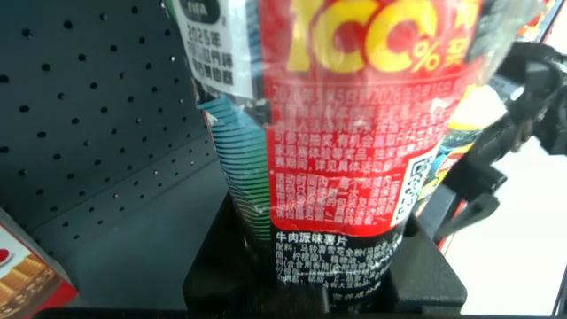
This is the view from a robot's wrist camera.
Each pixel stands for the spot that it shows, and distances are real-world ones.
How far from the spot at pixel x=166, y=30 is the spot at pixel x=57, y=287?

About 24.9 cm.

The spot at pixel x=57, y=287 — depth?

Its depth is about 24.8 cm.

whats closer to the camera the spot at pixel x=143, y=137 or the spot at pixel x=107, y=96

Pretty sure it's the spot at pixel x=107, y=96.

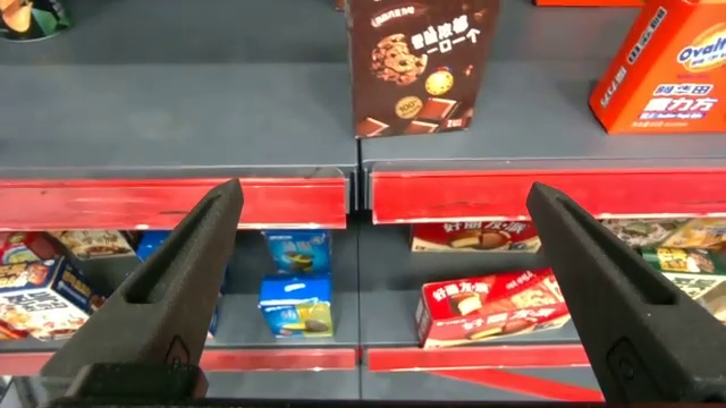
How far from the spot at pixel x=383, y=277 is the spot at pixel x=646, y=202?

About 43.4 cm.

The spot at pixel x=383, y=277 — depth?

Its depth is about 65.2 cm.

whats closer to the camera the spot at pixel x=52, y=253 or the spot at pixel x=669, y=188

Pretty sure it's the spot at pixel x=669, y=188.

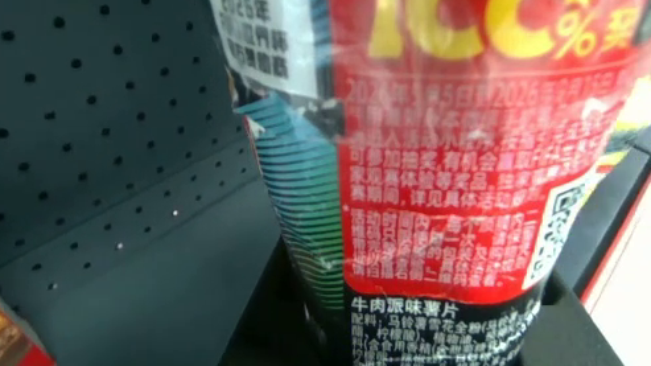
How far from the spot at pixel x=206, y=57 is the spot at pixel x=20, y=36?

About 11.4 cm.

The spot at pixel x=176, y=81 — depth?

Its depth is about 31.8 cm.

whats closer to the camera the spot at pixel x=99, y=94 or the spot at pixel x=20, y=36

Pretty sure it's the spot at pixel x=20, y=36.

